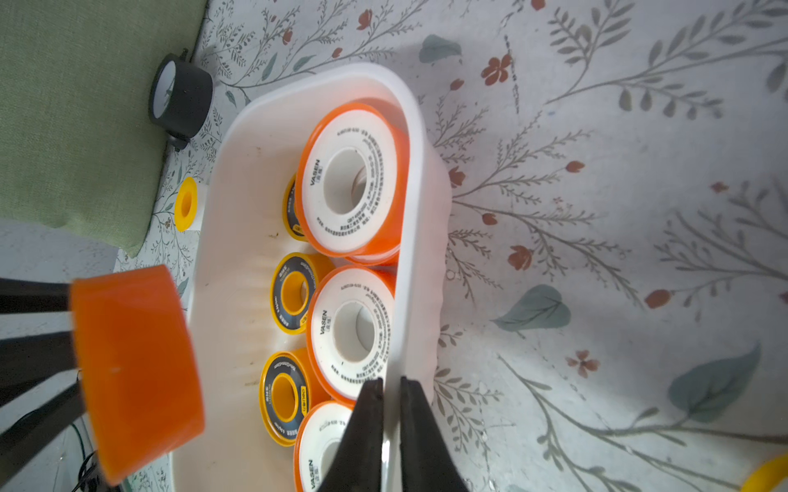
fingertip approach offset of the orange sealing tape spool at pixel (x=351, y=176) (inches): 3.5
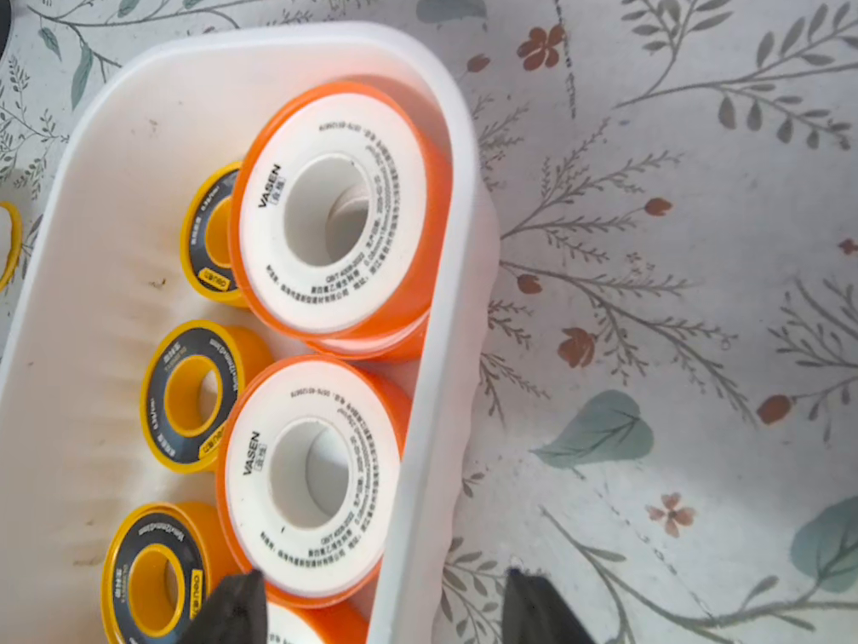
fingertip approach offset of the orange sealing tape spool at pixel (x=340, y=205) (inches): 4.3
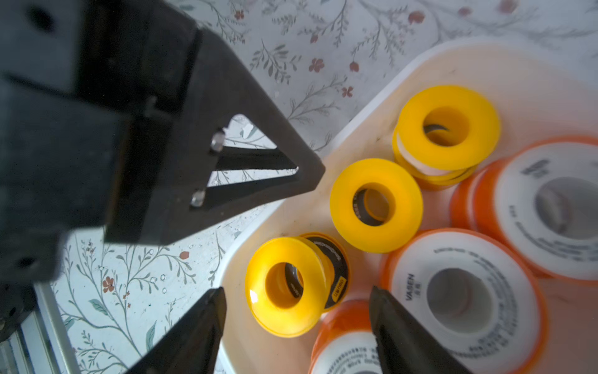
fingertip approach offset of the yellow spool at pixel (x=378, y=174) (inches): 2.6
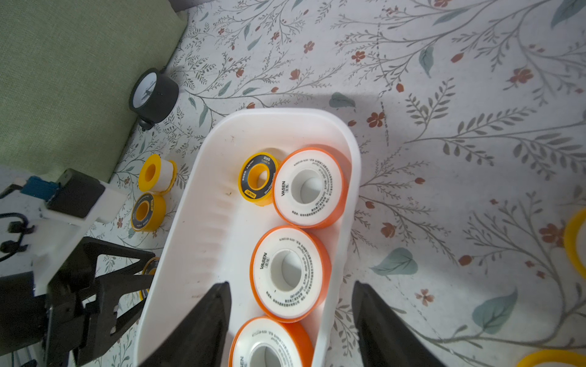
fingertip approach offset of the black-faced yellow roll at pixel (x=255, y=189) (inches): 5.3
